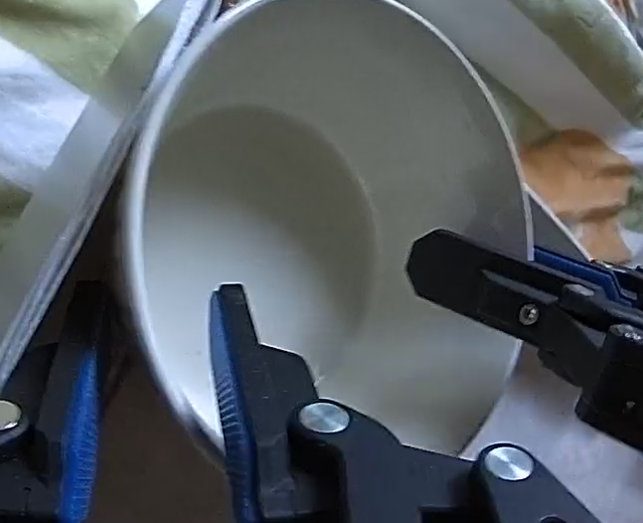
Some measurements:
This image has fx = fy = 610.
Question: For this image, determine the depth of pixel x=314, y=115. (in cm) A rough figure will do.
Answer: 16 cm

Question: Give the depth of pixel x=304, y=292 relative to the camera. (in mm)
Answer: 174 mm

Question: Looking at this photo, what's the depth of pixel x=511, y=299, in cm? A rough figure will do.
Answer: 15 cm

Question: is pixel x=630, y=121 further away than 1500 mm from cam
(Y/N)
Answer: N

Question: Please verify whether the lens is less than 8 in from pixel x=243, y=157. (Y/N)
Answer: Y

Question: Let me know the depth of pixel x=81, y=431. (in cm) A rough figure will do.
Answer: 8 cm

